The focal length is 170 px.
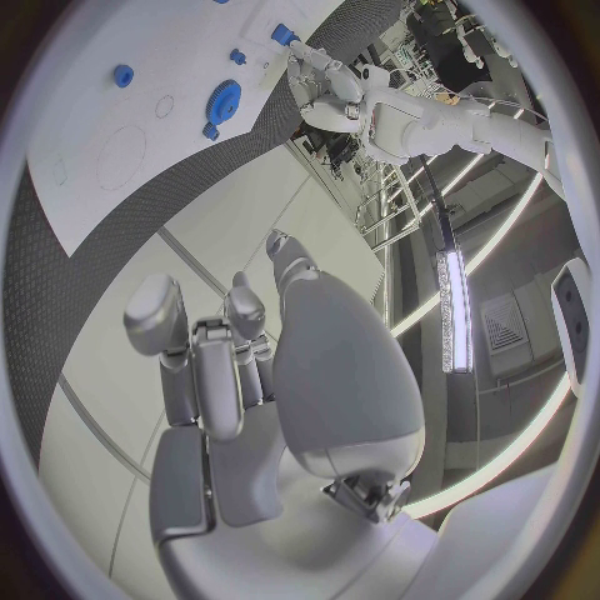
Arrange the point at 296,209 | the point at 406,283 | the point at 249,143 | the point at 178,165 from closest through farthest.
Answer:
the point at 178,165
the point at 249,143
the point at 296,209
the point at 406,283

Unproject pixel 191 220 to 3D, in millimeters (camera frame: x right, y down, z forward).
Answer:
(-639, -391, 888)

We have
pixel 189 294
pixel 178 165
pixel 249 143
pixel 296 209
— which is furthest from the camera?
pixel 296 209

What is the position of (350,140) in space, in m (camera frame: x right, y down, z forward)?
(0.578, -1.310, 1.384)

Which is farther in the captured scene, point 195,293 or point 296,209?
point 296,209

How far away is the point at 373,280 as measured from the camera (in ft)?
4.698

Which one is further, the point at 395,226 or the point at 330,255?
the point at 395,226

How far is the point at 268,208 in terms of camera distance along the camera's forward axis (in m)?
1.067

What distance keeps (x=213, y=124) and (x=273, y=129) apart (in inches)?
11.35

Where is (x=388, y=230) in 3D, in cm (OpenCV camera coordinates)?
(161.7, -94.7, 255.2)

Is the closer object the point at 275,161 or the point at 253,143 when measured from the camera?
the point at 253,143

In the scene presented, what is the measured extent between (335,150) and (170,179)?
5.835 feet

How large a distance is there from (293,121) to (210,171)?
1.148 feet

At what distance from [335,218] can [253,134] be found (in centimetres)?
104.5

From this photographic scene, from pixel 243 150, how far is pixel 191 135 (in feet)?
0.739

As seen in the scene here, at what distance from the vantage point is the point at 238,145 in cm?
31.8

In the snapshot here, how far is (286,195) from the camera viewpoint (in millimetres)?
1111

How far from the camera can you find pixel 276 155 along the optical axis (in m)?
1.060

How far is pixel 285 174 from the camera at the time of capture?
1.097m

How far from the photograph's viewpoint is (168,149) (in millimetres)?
150

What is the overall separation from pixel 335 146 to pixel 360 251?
95.5 centimetres

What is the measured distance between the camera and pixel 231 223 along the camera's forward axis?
3.236 feet

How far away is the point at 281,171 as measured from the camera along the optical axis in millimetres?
1085
